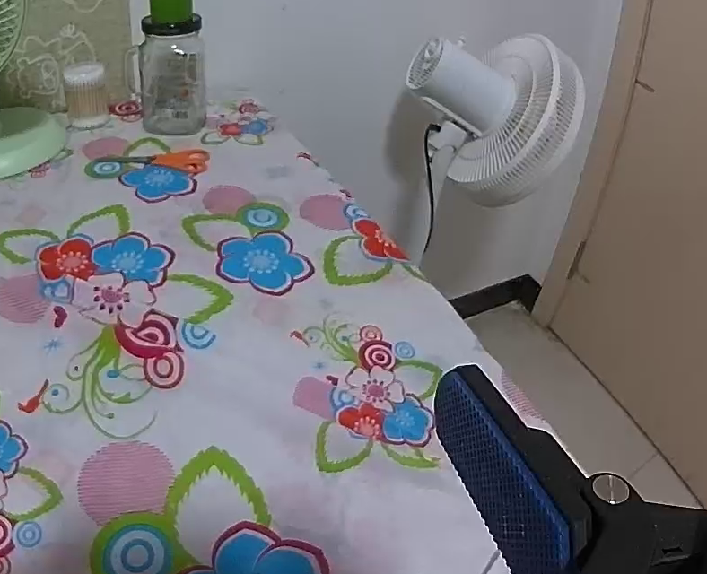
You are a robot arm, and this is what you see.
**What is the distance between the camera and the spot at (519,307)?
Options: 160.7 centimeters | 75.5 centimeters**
160.7 centimeters

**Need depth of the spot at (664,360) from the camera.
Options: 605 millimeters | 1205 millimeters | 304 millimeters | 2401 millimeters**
1205 millimeters

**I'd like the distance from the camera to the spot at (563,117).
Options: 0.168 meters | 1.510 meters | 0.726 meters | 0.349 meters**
0.726 meters

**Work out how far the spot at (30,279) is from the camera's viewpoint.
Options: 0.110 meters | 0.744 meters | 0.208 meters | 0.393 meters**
0.393 meters

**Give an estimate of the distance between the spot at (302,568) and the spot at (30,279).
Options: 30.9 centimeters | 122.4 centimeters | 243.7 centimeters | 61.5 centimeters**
30.9 centimeters

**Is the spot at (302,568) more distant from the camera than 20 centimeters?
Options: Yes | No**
Yes

